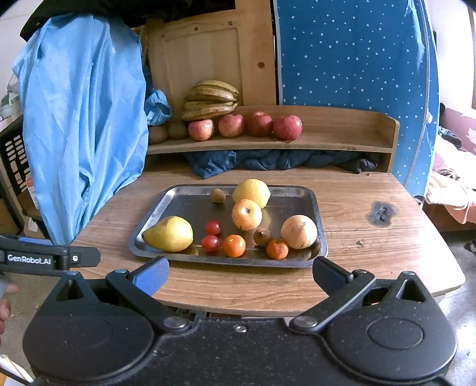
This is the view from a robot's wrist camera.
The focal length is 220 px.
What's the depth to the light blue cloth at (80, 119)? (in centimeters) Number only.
34
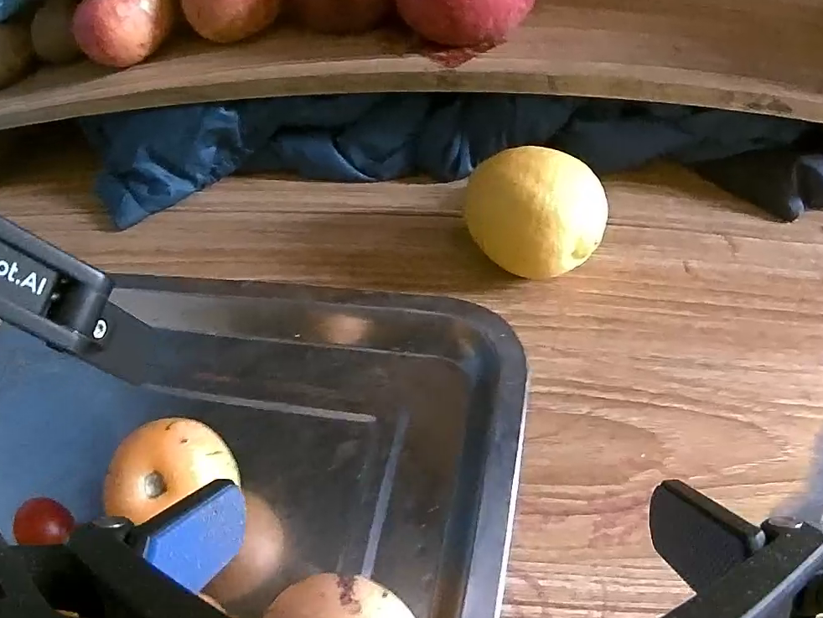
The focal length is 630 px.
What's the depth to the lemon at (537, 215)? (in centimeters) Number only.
24
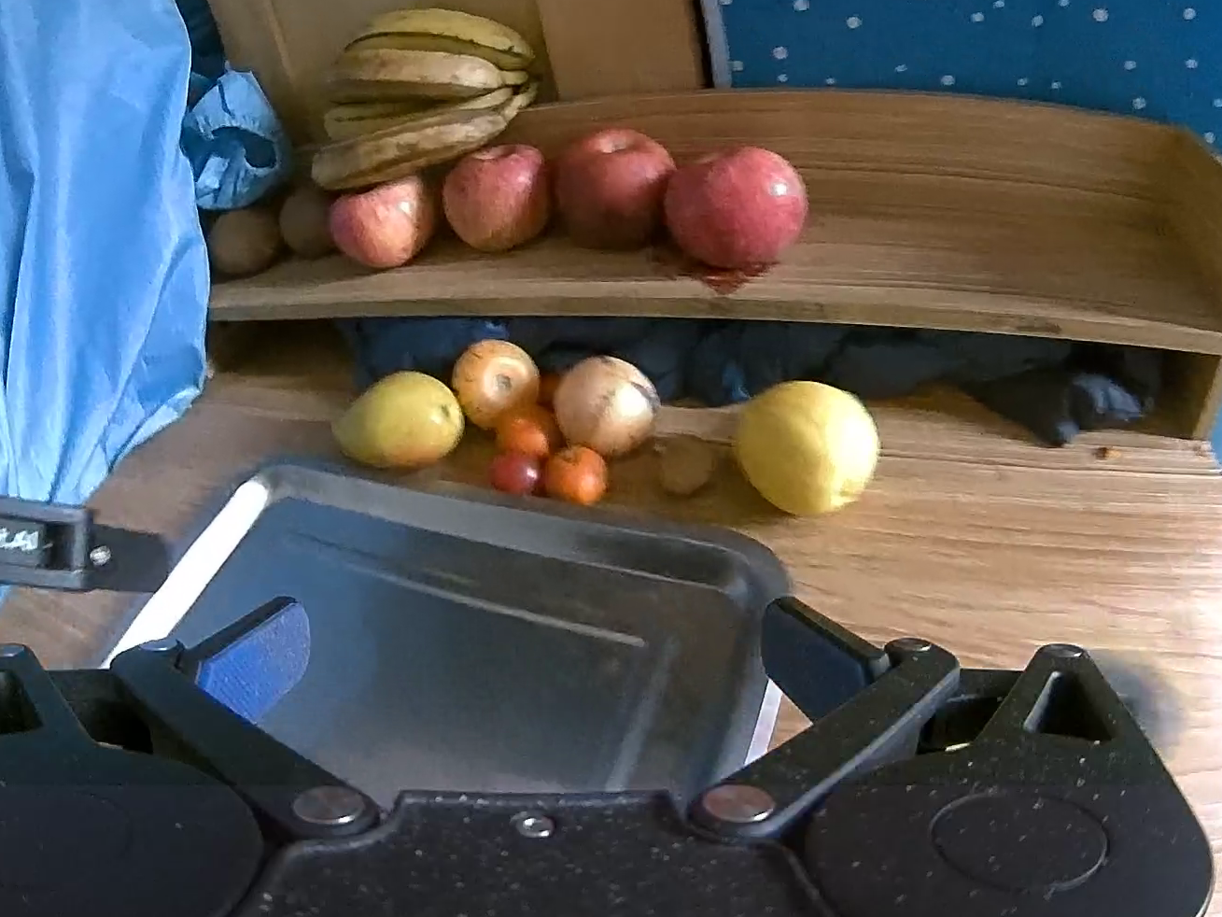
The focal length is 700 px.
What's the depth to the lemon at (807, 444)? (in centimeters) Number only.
26
